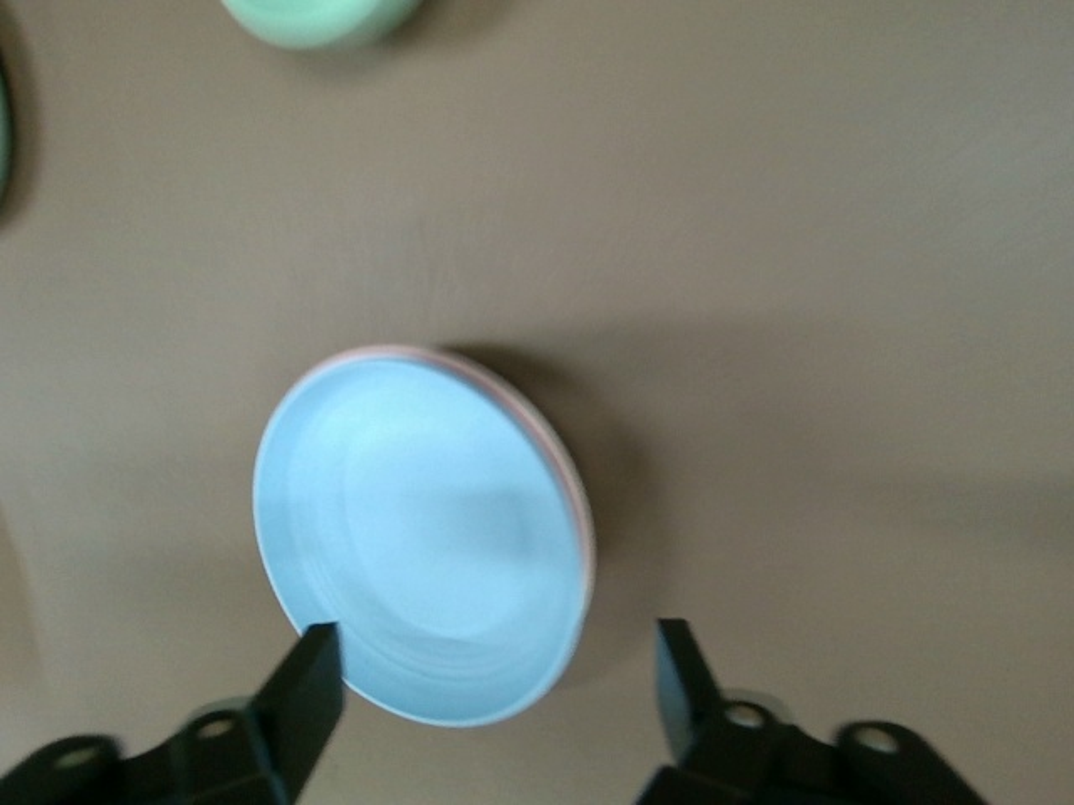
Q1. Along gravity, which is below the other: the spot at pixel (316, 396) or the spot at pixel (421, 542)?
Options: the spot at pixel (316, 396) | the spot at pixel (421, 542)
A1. the spot at pixel (421, 542)

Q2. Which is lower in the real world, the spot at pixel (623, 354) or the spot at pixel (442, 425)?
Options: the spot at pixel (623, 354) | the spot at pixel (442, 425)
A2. the spot at pixel (623, 354)

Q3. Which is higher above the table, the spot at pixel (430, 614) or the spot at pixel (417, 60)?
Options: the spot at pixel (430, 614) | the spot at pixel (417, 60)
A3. the spot at pixel (430, 614)

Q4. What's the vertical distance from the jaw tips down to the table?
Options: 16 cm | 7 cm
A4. 16 cm

